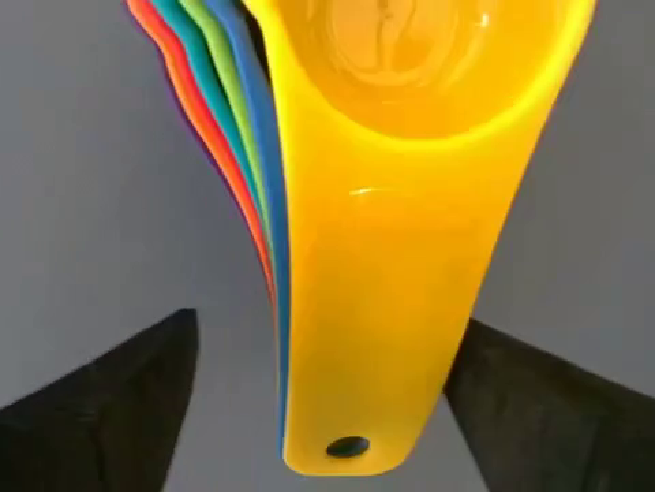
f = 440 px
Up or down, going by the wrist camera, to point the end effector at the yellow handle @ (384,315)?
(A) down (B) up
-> (B)
